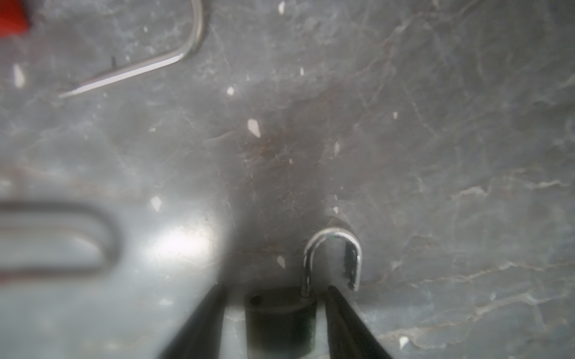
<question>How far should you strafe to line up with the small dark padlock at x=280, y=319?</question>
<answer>0.3 centimetres to the right</answer>
